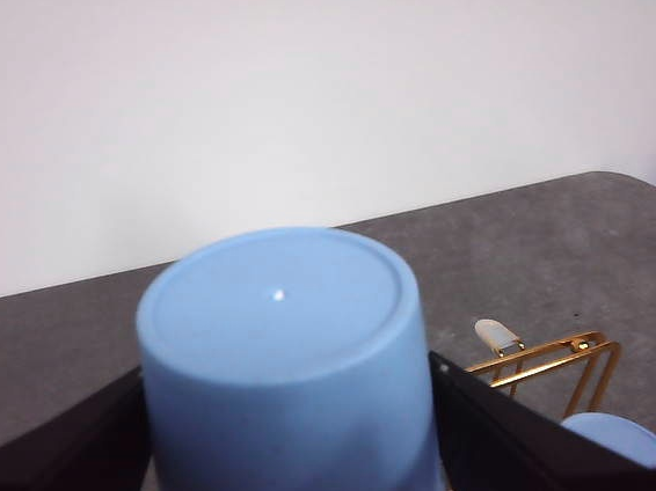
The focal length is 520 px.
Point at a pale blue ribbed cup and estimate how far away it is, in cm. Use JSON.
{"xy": [283, 345], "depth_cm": 9.1}
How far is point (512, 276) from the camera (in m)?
0.638
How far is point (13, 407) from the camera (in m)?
0.508
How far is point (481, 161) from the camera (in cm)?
78.2
